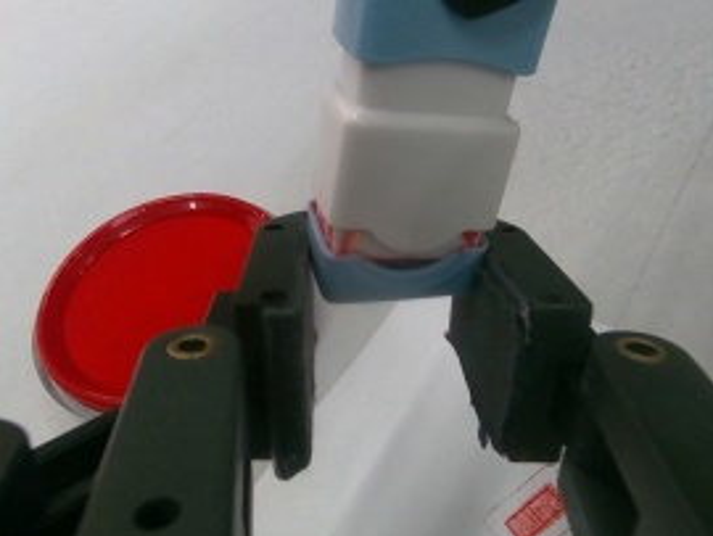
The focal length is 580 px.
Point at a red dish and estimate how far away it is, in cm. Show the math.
Position in the image: (138, 291)
Edge pixels: (42, 382), (225, 195)
Size in the image = sqrt((225 - 42)^2 + (382 - 195)^2) = 262 px
Physical size: about 7.6 cm
Depth = focal length * physical size / size in the image = 580 * 7.6 / 262 = 16.8 cm
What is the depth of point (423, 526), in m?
0.131
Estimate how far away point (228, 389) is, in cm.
6.7
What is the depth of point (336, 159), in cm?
8.6
